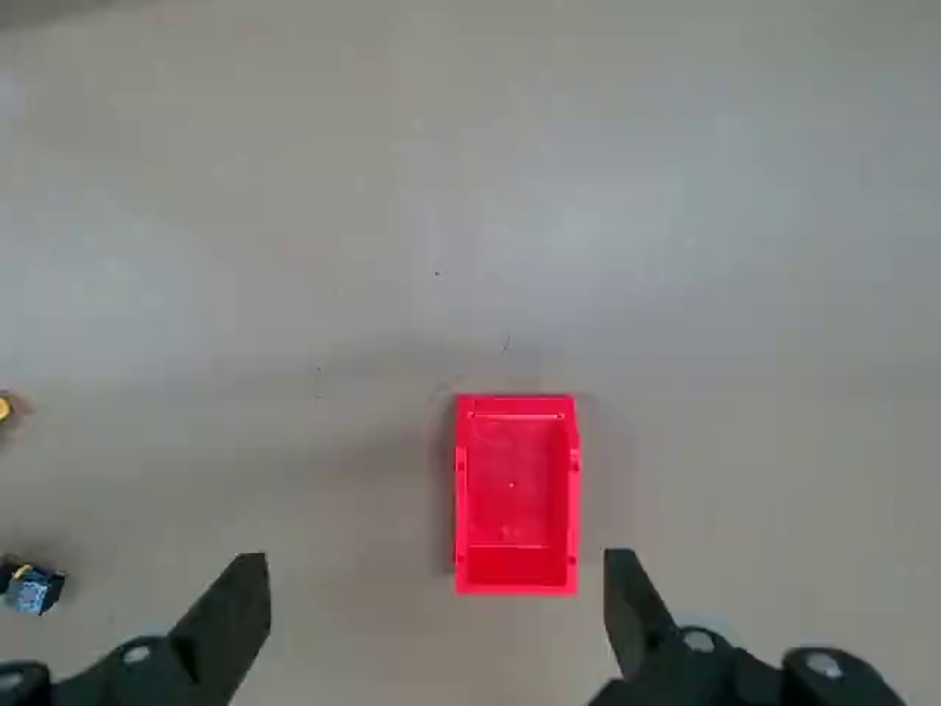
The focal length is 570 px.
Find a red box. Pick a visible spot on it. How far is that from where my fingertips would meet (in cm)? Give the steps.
Where the fingertips would meet: at (441, 555), depth ≈ 15.6 cm
Red box: at (515, 494), depth ≈ 58.0 cm
Forward = object depth − fingertip depth = 58.0 − 15.6 = 42.4 cm
Right of the fingertips ≈ 5.2 cm
Down from the fingertips ≈ 8.7 cm
Total distance = √(forward² + right² + down²) = √(42.4² + 5.2² + 8.7²) = 43.6 cm
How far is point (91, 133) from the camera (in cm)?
55.2
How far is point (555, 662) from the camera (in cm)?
61.4
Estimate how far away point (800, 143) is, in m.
0.542
